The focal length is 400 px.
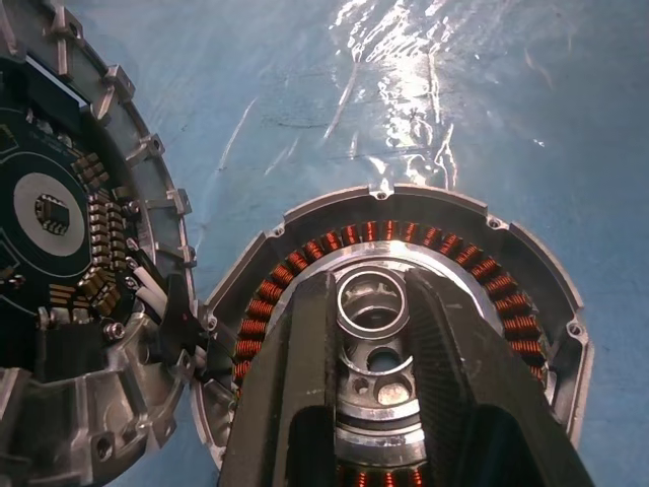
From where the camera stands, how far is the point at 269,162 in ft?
0.645

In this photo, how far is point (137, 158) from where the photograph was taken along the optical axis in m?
0.100

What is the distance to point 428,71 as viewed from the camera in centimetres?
21.9

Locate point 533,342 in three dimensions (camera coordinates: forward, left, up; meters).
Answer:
(0.098, -0.052, -0.024)

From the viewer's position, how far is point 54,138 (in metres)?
0.080

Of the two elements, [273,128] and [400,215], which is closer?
[400,215]

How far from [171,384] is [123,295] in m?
0.022

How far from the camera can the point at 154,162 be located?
0.109 m

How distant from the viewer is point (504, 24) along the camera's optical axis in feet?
0.758

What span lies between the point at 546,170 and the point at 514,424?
13.0 centimetres

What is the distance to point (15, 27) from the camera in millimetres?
72

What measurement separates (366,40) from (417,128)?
99 millimetres

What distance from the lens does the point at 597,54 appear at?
197 millimetres

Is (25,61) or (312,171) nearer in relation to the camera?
(25,61)

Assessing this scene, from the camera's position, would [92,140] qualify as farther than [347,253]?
No

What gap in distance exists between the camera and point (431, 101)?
0.202m

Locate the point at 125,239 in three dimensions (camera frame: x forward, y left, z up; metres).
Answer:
(0.093, 0.047, 0.002)

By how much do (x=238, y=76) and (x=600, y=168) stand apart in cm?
21.2

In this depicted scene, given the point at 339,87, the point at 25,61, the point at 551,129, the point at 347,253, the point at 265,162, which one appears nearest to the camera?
the point at 25,61

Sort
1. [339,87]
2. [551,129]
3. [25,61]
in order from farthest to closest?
[339,87]
[551,129]
[25,61]

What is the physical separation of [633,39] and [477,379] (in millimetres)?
229

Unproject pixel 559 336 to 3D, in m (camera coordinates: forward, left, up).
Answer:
(0.095, -0.056, -0.022)

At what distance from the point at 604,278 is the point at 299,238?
0.097 metres
